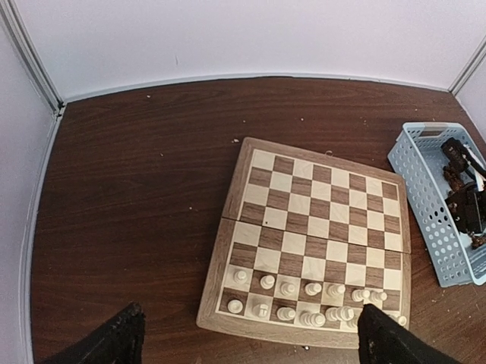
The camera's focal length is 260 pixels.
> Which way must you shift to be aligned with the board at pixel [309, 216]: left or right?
right
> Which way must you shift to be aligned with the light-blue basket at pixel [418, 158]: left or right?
right
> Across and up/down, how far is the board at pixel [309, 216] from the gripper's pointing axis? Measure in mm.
79 right, 90 down
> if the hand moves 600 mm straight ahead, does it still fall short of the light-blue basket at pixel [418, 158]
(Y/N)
N
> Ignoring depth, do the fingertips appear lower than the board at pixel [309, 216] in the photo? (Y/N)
Y
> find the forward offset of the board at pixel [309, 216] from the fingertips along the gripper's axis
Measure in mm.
238
